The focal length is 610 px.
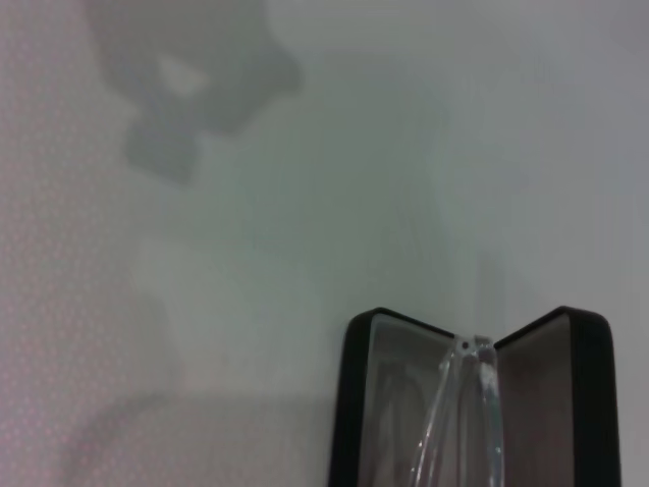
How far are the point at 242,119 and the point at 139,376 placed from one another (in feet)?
0.33

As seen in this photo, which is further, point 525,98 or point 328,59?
point 525,98

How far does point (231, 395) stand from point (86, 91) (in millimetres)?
105

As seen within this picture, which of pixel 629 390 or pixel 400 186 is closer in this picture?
pixel 400 186

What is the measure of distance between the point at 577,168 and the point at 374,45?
161 mm

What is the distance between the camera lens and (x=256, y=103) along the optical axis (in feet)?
0.76

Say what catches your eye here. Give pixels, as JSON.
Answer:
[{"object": "clear glasses", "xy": [463, 417]}]

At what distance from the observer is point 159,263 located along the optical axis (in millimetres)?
193

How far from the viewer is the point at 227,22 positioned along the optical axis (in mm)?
234

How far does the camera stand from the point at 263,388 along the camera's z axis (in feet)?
0.67

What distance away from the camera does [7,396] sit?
15.9cm

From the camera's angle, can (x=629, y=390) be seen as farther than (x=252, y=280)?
Yes

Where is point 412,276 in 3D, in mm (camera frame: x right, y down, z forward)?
(37, 14, 259)

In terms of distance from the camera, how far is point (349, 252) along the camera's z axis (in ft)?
0.79

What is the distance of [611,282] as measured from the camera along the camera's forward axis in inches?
14.13

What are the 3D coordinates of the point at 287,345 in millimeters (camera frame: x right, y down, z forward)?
(-13, 35, 213)

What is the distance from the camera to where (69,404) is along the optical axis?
16.8 cm

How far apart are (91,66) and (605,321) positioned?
0.600ft
